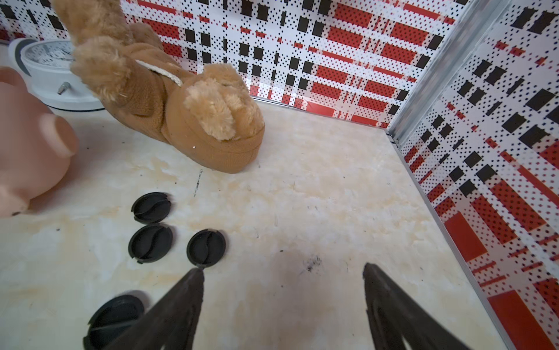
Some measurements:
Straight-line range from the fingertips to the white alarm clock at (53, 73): 38 cm.
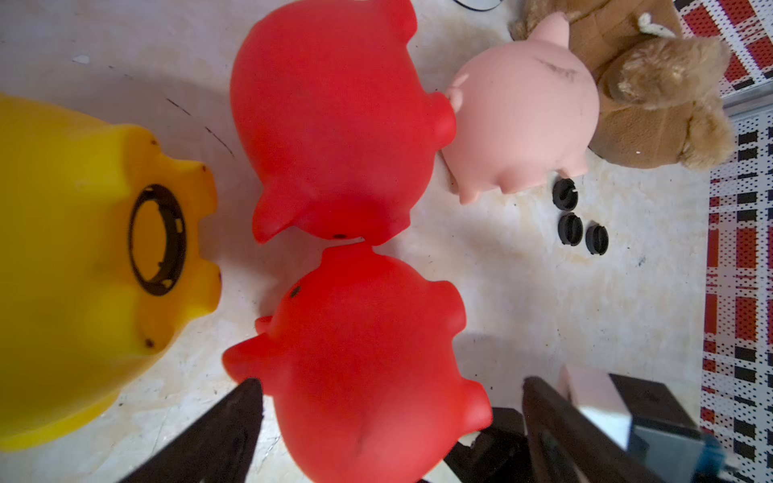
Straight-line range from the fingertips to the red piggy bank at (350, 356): 2 cm.
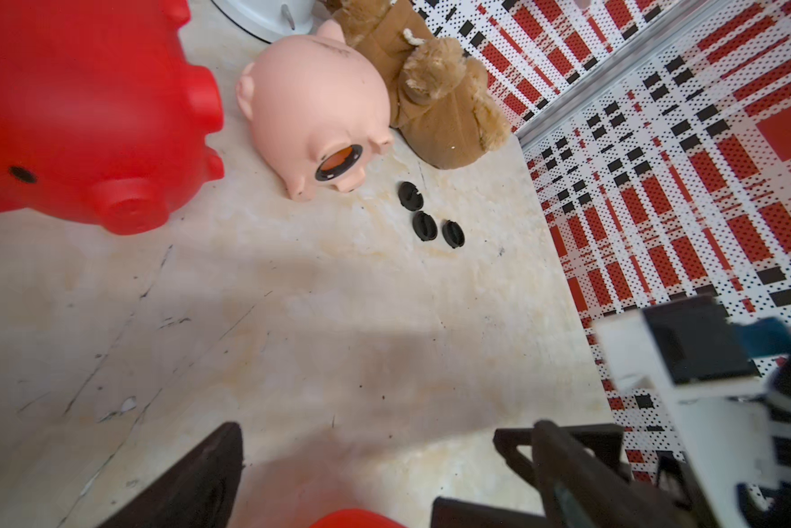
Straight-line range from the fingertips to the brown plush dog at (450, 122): 33 cm.
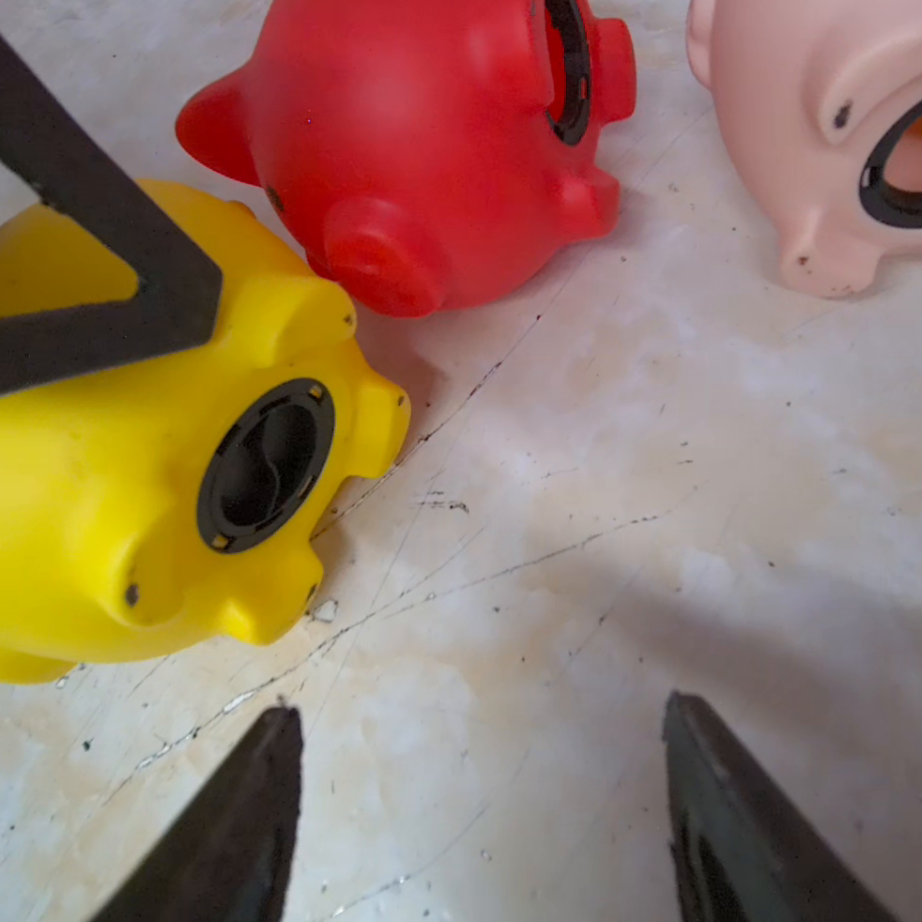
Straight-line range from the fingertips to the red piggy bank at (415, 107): 13 cm.
